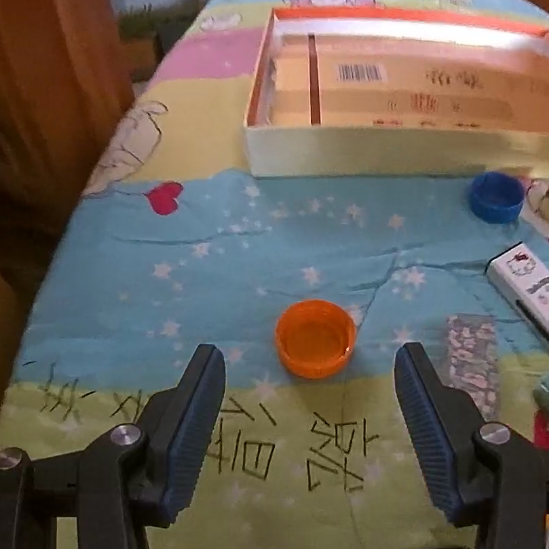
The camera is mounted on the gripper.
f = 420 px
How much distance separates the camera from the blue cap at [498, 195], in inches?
8.4
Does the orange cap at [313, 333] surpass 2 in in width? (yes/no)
No
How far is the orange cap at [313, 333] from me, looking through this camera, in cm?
16.0
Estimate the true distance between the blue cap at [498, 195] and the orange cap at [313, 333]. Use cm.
13.0
